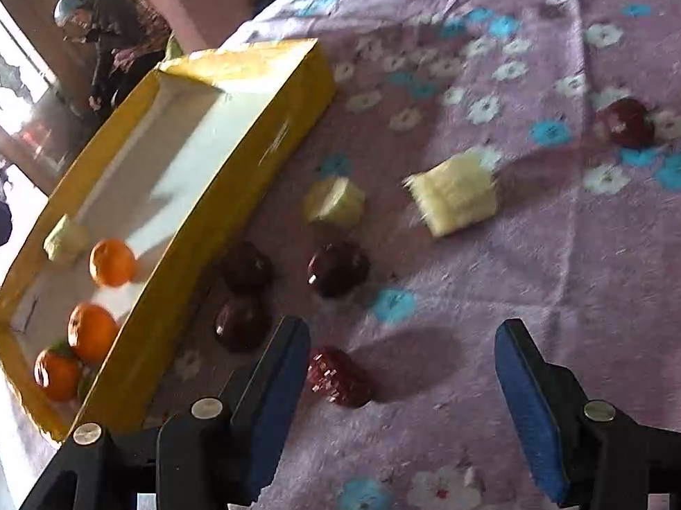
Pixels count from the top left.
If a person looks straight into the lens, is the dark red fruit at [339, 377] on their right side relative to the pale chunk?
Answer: yes
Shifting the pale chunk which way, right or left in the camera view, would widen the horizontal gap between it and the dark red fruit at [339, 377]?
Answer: right
